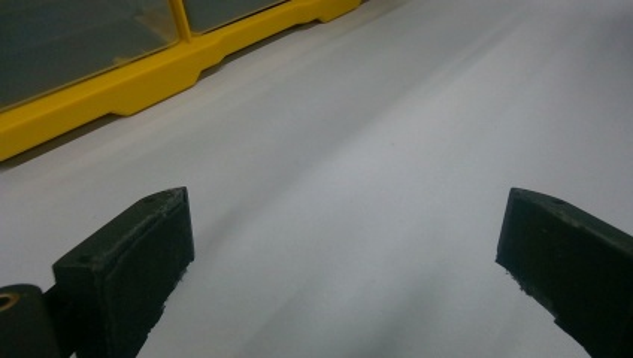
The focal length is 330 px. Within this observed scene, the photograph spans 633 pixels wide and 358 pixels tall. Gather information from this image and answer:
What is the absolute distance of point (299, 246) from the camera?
153 millimetres

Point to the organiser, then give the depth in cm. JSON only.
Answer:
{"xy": [112, 97], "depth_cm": 19.2}

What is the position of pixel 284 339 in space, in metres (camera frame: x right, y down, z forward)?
(-0.013, 0.063, 0.126)

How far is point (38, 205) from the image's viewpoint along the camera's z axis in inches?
6.48

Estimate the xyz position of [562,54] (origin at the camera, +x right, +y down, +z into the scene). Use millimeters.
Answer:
(210, -107, 274)

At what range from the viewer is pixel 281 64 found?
0.837ft

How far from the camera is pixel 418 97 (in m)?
0.231

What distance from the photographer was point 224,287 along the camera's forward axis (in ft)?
0.457

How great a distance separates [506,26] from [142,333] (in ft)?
1.217

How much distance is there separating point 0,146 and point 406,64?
0.864ft

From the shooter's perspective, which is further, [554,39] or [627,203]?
[554,39]

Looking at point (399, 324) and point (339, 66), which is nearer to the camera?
point (399, 324)

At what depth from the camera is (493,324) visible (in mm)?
131

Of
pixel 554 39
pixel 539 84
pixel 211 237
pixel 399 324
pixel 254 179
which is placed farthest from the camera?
pixel 554 39

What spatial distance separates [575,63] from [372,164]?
8.50 inches

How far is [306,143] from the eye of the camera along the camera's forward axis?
0.650ft

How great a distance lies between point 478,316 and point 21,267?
19.9 cm

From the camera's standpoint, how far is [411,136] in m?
0.204
